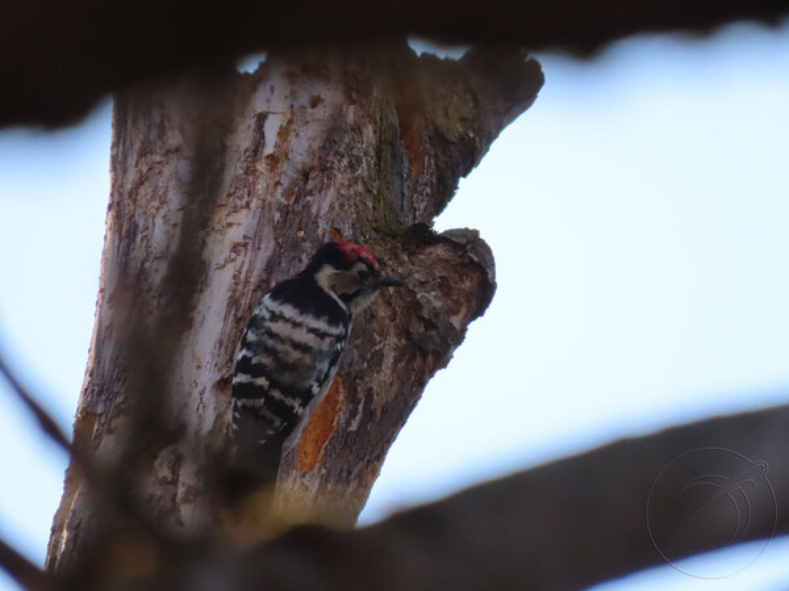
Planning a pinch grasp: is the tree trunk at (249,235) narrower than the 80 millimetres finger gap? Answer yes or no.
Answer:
no
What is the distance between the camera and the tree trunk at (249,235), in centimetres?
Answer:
76.6 centimetres
